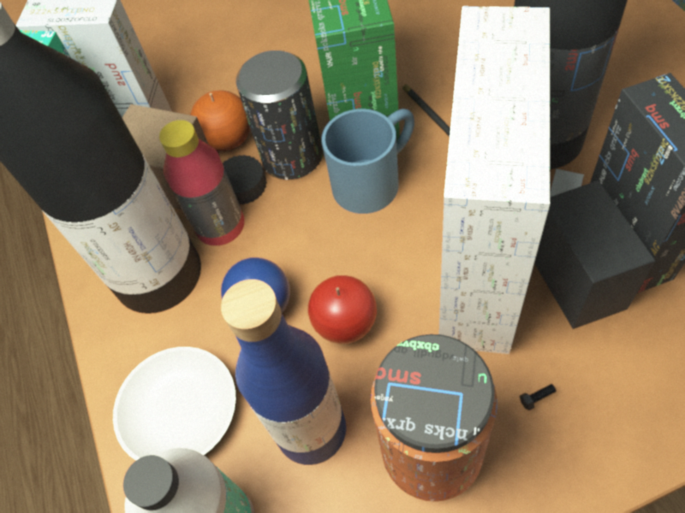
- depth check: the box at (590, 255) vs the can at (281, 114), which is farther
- The can
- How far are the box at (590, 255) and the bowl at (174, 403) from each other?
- Roughly 367 millimeters
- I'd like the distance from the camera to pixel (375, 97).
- Roughly 637 millimeters
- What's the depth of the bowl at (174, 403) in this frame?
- Roughly 580 millimeters
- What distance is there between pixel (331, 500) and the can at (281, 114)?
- Roughly 337 millimeters
